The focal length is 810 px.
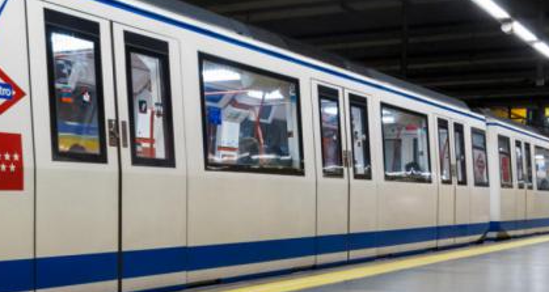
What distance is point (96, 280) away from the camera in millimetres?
5544

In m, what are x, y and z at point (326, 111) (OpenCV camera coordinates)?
(0.57, -0.37, 9.04)

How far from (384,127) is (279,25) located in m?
10.5

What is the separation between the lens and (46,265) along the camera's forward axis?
5.11m

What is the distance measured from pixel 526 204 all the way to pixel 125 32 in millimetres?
13554

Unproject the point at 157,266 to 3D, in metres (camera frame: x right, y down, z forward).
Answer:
(-0.90, 0.93, 6.20)

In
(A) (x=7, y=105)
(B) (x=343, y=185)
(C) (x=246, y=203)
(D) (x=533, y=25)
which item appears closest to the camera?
(A) (x=7, y=105)

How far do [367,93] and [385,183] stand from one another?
1219 millimetres

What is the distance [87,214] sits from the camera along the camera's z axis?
5427 mm

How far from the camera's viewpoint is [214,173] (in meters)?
6.90

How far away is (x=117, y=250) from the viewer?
5.75 m

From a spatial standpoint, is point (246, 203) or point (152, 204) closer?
point (152, 204)

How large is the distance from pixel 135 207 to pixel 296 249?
2739 mm

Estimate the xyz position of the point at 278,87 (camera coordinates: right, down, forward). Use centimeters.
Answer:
(4, -59, 816)

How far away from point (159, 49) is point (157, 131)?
651 millimetres

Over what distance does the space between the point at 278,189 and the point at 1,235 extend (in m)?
3.58

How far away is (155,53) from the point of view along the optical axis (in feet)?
20.6

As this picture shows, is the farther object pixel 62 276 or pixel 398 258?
pixel 398 258

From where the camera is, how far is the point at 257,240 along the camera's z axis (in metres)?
7.58

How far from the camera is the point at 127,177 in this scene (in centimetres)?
582

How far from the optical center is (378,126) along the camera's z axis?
1032 cm

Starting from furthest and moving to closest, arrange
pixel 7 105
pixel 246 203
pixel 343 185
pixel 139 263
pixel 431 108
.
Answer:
pixel 431 108 → pixel 343 185 → pixel 246 203 → pixel 139 263 → pixel 7 105

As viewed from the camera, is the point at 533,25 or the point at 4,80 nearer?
the point at 4,80
